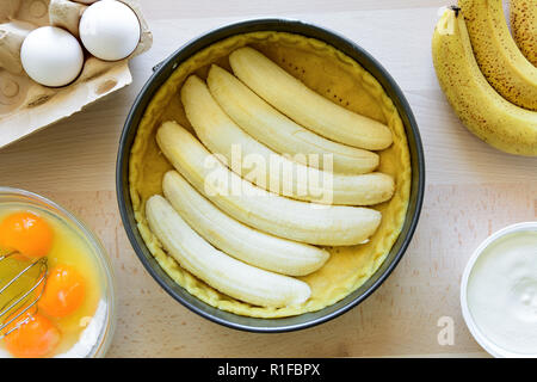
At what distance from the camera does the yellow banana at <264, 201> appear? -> About 667 millimeters
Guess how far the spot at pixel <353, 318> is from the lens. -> About 687 millimeters
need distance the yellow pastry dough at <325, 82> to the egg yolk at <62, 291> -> About 259 millimeters
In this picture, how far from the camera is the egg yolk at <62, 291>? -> About 662 millimeters
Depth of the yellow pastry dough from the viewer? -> About 681 millimeters
